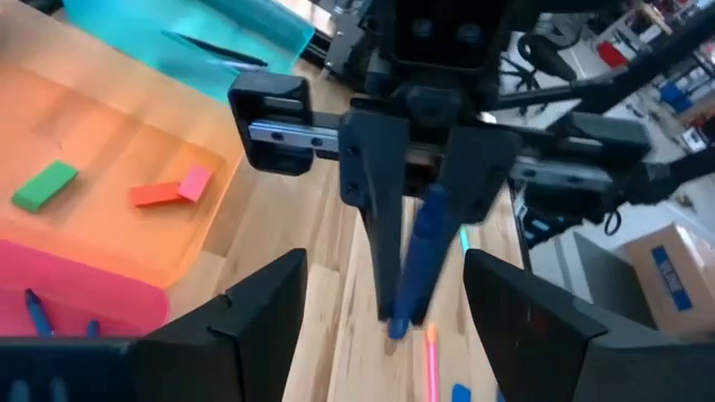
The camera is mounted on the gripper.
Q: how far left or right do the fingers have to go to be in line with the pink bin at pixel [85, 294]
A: Taken left-right from the claw, the pink bin at pixel [85, 294] is located 21.8 centimetres left.
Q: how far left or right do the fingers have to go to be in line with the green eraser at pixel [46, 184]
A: Taken left-right from the claw, the green eraser at pixel [46, 184] is located 27.4 centimetres left.
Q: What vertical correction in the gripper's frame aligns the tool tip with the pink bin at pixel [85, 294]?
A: The up/down offset of the pink bin at pixel [85, 294] from the tool axis, in the gripper's own frame, is 10.0 centimetres down.
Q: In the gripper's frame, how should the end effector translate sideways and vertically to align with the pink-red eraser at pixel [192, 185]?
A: The in-plane displacement from the gripper axis to the pink-red eraser at pixel [192, 185] amounts to 18.0 centimetres left and 5.1 centimetres down.
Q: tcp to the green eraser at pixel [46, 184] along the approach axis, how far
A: The fingertips would come level with the green eraser at pixel [46, 184] after a forward move of 19.1 centimetres.
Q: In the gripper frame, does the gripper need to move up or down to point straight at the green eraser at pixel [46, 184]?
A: In the tool frame, pointing straight at the green eraser at pixel [46, 184] requires the gripper to move down.
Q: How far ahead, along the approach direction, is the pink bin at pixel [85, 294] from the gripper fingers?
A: In the pointing direction, the distance still to close between the jaws and the pink bin at pixel [85, 294] is 13.3 centimetres.
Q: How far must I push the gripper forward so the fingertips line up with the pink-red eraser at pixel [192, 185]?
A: The gripper's remaining advance to be level with the pink-red eraser at pixel [192, 185] is 25.1 centimetres.
